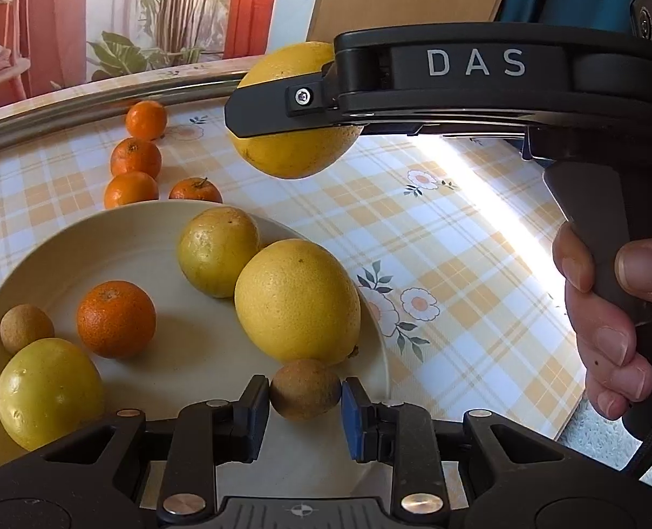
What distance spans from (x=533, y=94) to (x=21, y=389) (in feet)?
0.57

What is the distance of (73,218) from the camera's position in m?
0.23

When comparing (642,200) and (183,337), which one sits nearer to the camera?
(642,200)

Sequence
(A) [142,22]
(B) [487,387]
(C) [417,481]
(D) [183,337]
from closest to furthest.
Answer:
(C) [417,481], (D) [183,337], (B) [487,387], (A) [142,22]

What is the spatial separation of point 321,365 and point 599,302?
4.08 inches

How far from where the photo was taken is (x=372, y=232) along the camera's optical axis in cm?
28.3

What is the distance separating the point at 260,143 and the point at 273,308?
64 mm

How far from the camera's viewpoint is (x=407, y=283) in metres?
0.26

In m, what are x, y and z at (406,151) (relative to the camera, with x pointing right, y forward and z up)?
(0.081, 0.389, 0.113)

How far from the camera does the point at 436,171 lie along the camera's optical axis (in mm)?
374

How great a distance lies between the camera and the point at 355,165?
34.4 centimetres

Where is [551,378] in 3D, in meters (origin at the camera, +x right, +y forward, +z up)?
(0.150, 0.228, -0.072)

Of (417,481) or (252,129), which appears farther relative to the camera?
(252,129)

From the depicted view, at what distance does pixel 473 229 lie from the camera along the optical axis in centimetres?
31.9

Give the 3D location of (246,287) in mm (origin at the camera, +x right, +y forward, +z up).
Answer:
(-33, 164, -9)

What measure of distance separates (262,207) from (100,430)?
0.699 feet

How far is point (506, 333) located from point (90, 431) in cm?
24.3

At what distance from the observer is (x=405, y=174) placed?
35.4 centimetres

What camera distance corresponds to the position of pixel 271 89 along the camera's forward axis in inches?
4.81

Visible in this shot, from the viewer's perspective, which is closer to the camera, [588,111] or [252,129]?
[588,111]

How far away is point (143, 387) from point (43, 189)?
0.19 meters

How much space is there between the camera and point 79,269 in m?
0.19

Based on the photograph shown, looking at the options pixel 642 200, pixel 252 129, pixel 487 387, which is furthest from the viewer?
pixel 487 387
